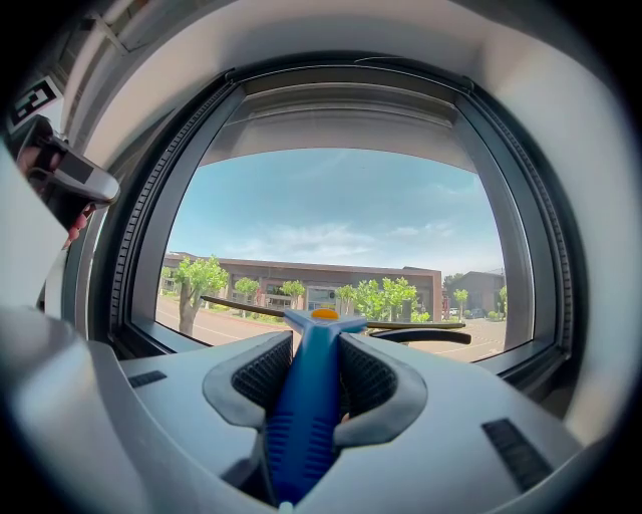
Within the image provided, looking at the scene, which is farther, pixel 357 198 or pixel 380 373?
pixel 357 198

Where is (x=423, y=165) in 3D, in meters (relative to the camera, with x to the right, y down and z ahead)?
(0.287, -0.247, 0.316)

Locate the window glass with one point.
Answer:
(342,221)

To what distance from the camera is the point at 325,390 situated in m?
0.07

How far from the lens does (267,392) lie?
0.07 m

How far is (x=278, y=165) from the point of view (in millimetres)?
378

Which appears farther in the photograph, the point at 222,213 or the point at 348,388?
the point at 222,213

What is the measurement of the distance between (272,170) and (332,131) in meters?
0.22

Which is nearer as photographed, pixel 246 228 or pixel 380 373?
pixel 380 373

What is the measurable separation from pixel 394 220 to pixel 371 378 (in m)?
0.34

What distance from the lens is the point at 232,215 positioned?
0.37 meters

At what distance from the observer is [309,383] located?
7.0cm

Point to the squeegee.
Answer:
[303,402]

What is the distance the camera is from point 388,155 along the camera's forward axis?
13.11 inches

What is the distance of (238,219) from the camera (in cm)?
37.0

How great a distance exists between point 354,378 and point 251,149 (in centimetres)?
58.2

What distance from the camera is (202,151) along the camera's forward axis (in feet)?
0.92

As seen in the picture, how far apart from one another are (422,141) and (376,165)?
19.0cm

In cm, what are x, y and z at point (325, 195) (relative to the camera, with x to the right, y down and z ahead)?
(2.1, -15.1, 35.0)
